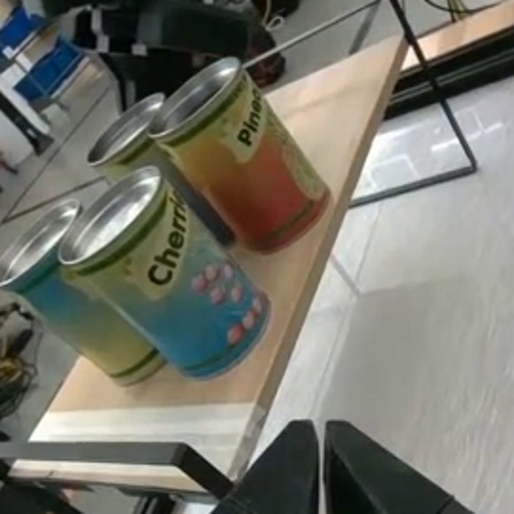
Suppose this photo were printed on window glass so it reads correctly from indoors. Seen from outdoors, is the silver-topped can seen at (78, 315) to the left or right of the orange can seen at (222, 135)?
right
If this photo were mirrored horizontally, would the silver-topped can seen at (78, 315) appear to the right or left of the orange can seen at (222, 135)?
right
